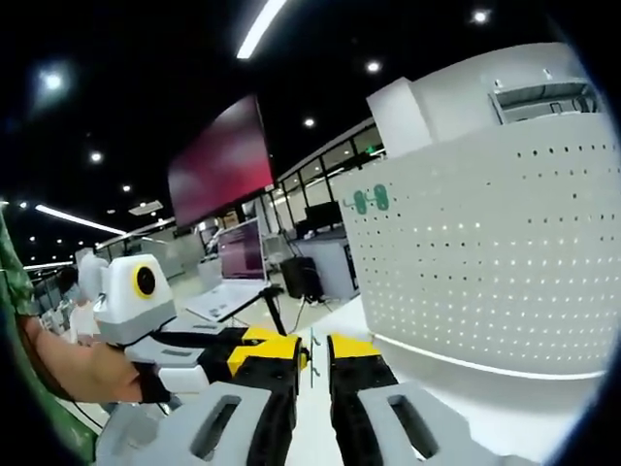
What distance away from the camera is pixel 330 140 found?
4.014 meters

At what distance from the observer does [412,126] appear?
2.038 metres

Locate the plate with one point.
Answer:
(485, 262)

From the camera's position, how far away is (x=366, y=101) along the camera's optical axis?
300.1cm

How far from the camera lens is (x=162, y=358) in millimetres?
88

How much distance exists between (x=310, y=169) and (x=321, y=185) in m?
0.559

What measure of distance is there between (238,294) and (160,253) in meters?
5.858

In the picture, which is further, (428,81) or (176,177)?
(428,81)

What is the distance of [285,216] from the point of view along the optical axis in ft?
18.893

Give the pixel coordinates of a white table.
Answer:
(466, 398)

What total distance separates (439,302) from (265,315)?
260.0cm

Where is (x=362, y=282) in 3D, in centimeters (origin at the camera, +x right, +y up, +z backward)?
(10.5, -9.0, -43.1)

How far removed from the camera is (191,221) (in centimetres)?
74.8

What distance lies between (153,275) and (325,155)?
4797 millimetres

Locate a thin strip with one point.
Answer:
(312, 355)

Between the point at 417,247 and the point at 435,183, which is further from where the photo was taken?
the point at 417,247

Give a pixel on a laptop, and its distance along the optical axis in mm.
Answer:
(233,282), 841 mm

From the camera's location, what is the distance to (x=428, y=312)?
0.303 metres

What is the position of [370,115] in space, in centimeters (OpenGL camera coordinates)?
(100.9, 225.5, -309.6)

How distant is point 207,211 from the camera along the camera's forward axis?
0.695 meters

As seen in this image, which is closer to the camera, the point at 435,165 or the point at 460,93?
the point at 435,165

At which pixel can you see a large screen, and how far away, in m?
(221, 160), 0.618 m
